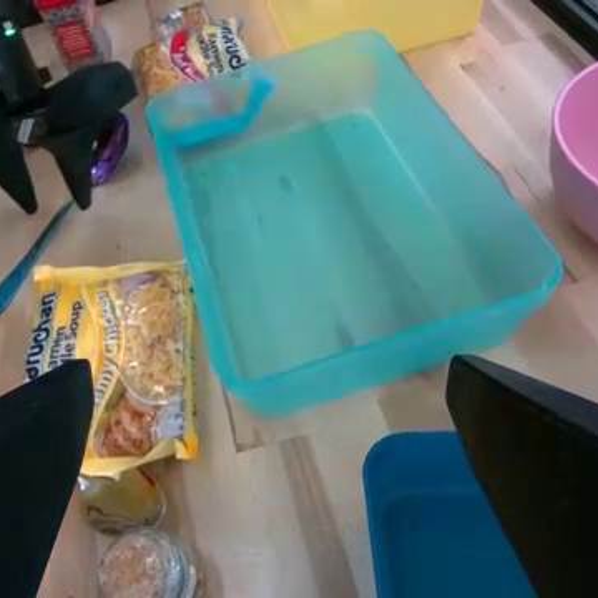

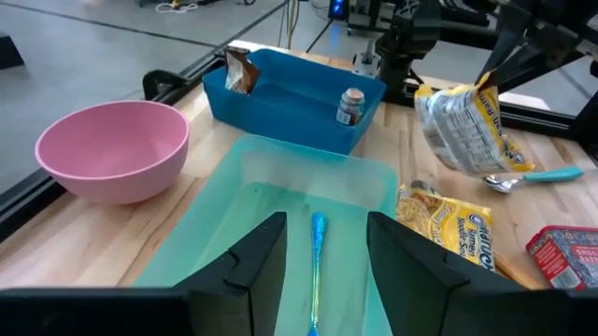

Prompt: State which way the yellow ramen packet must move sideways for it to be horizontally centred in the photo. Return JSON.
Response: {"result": "left"}

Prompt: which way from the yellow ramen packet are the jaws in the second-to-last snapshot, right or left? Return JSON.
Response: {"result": "right"}

